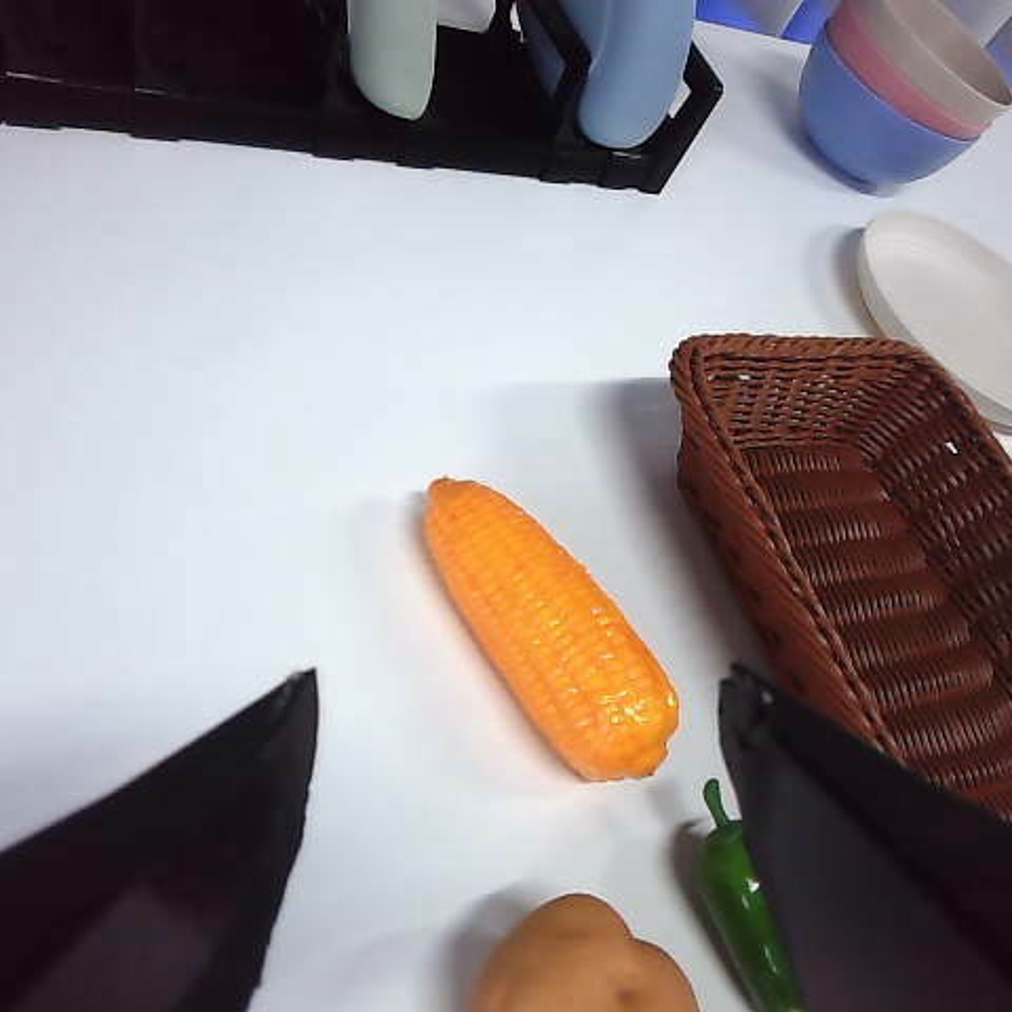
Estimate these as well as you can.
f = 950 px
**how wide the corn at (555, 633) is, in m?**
0.049

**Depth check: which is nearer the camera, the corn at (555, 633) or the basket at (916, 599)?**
corn

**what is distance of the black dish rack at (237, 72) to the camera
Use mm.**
495

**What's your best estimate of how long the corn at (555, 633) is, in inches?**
5.5

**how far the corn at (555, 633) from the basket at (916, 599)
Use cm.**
22.9

